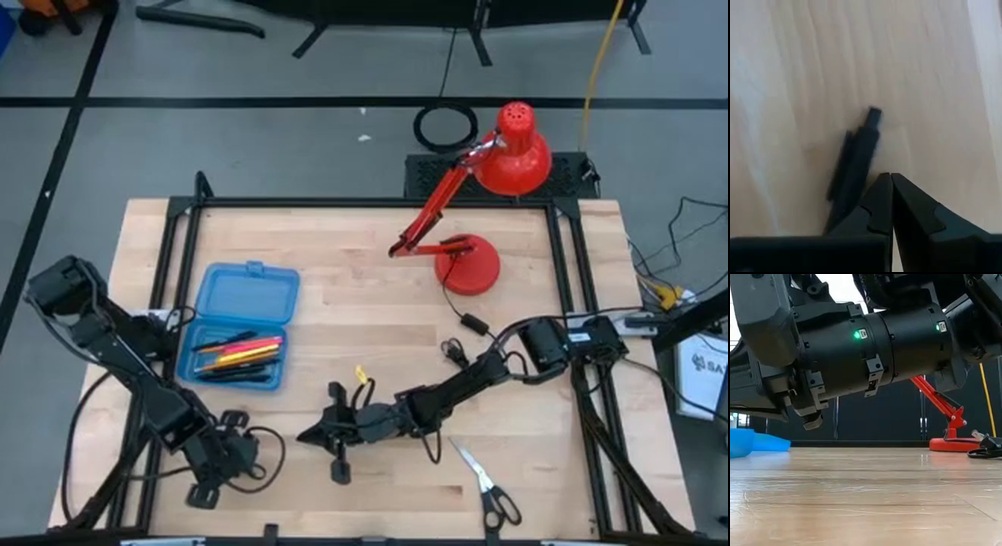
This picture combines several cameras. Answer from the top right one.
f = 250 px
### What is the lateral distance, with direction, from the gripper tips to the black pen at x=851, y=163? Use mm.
left by 15mm

